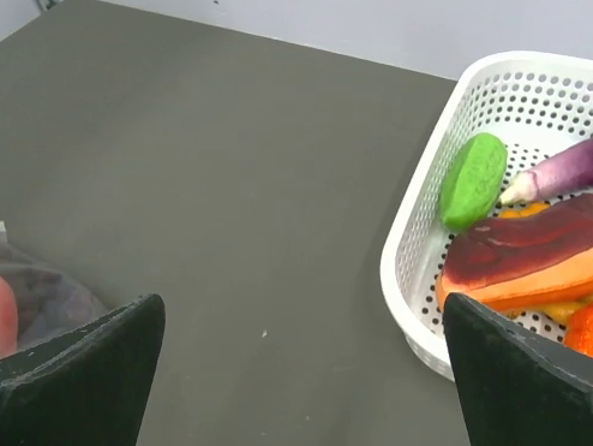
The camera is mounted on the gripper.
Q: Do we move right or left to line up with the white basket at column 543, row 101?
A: Right
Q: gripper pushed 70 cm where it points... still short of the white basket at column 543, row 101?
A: No
